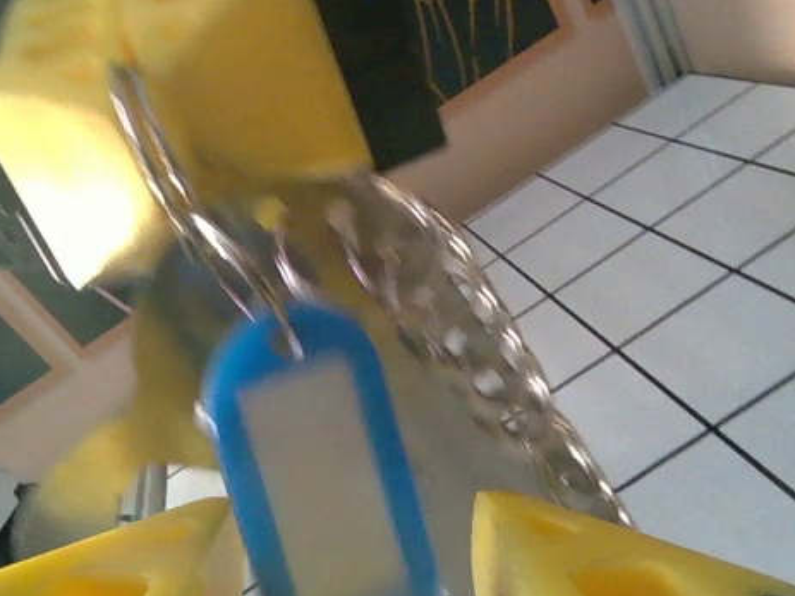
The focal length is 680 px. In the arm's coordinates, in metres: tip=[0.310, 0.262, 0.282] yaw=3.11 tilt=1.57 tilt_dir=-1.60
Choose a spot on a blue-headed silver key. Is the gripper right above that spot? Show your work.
Blue-headed silver key: at (318, 488)
Where the gripper would land: (357, 530)
Gap right in the image ≈ 0.001 m
Gap up in the image ≈ -0.003 m
Image right, in the arm's axes = (cos(yaw), sin(yaw)) = (cos(3.11), sin(3.11)) = (-1.000, 0.032)
Image up, in the arm's axes = (-sin(yaw), cos(yaw)) = (-0.032, -1.000)
Move = gap right × image right + gap up × image up = 0.001 × (-1.000, 0.032) + (-0.003) × (-0.032, -1.000) = (-0.001, 0.003) m
Target = tip + move = (0.310, 0.262) + (-0.001, 0.003) = (0.309, 0.265) m
Length of the move = √((-0.001)² + 0.003²) = 0.003 m
Lined up (within 0.02 m)? 0.003 < 0.02, so yes
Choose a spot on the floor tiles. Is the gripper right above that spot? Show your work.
Floor tiles: at (758, 359)
Where the gripper would land: (357, 530)
Gap right in the image ≈ 0.139 m
Gap up in the image ≈ 0.279 m
Image right, in the arm's axes = (cos(yaw), sin(yaw)) = (cos(3.11), sin(3.11)) = (-1.000, 0.032)
Image up, in the arm's axes = (-sin(yaw), cos(yaw)) = (-0.032, -1.000)
Move = gap right × image right + gap up × image up = 0.139 × (-1.000, 0.032) + 0.279 × (-0.032, -1.000) = (-0.148, -0.275) m
Target = tip + move = (0.310, 0.262) + (-0.148, -0.275) = (0.162, -0.013) m
Length of the move = √((-0.148)² + (-0.275)²) = 0.312 m
Lined up (within 0.02 m)? 0.312 ≥ 0.02, so no
